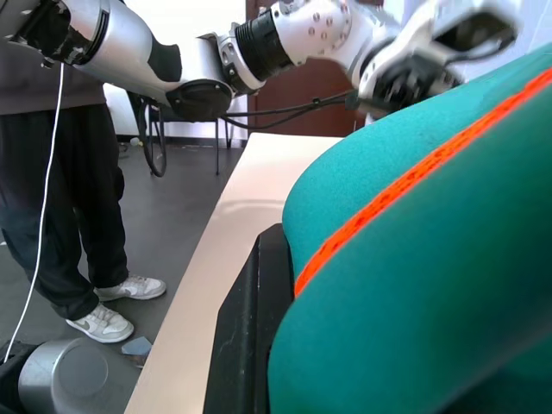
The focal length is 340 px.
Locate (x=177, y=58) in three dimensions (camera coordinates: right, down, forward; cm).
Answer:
(-9.3, -14.7, 33.3)

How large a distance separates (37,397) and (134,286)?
791 mm

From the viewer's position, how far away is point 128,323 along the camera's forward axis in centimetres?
101.8

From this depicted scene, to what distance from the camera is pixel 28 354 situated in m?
0.335

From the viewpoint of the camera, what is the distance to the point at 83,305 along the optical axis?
3.226 ft

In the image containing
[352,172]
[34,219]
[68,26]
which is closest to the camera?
[352,172]

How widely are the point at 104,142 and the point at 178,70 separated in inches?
27.99

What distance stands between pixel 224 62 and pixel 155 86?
3.00 inches

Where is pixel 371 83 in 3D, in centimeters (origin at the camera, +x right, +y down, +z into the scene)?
(8.4, -10.3, 28.3)

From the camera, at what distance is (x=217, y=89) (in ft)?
1.145

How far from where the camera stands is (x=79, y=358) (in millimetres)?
352

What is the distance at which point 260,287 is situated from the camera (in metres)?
0.067

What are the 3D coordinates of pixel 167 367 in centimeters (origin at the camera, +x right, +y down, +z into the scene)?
(-8.5, 13.2, 27.6)

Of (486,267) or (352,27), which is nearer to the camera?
(486,267)

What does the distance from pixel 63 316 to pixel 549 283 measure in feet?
3.907

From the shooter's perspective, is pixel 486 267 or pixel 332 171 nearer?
pixel 486 267

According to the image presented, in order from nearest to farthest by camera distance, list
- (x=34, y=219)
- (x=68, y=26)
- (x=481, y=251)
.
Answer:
(x=481, y=251)
(x=68, y=26)
(x=34, y=219)

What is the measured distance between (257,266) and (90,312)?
1.108 meters

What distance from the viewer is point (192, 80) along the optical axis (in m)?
0.338

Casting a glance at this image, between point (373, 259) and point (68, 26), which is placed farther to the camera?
point (68, 26)

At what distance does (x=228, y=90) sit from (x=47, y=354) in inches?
12.80

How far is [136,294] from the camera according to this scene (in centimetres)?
108.1

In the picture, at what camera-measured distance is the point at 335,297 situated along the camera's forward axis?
0.176 ft
